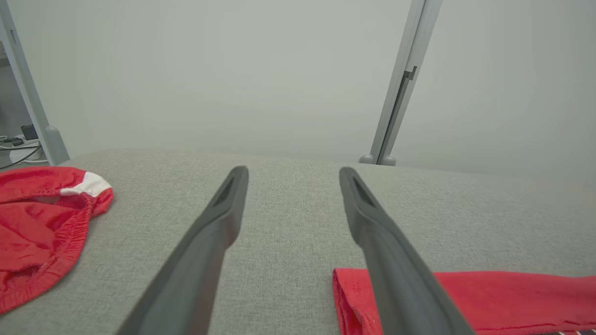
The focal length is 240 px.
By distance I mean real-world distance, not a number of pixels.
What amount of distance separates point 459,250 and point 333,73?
1.596 ft

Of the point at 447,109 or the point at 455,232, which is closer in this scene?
the point at 455,232

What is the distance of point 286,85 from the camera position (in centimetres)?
61.8

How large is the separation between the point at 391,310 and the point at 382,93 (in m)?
0.643

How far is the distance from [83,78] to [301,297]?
793 mm

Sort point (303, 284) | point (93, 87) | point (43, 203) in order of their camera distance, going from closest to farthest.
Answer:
point (303, 284), point (43, 203), point (93, 87)

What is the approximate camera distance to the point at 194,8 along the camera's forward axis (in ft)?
1.733

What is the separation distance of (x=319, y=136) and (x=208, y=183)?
426 mm

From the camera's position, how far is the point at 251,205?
29.1cm

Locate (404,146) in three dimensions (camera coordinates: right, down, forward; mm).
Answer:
(319, -64, 709)

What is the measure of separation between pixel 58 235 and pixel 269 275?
20.6cm

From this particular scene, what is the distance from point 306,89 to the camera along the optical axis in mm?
623

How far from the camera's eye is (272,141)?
2.311 feet

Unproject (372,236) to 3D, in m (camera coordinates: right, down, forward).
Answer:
(0.023, 0.021, 0.074)

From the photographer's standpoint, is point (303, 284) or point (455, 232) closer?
point (303, 284)

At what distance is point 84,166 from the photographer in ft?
1.154

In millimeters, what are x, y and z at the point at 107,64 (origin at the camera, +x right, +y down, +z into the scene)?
(-494, -268, 594)

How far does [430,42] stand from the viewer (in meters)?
0.557

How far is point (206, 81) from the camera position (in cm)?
61.5

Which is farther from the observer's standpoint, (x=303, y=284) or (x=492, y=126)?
(x=492, y=126)

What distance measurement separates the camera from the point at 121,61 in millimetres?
591

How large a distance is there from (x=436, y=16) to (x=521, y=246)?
518 mm

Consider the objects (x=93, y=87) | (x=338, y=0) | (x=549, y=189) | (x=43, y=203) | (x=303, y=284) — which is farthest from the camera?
(x=93, y=87)
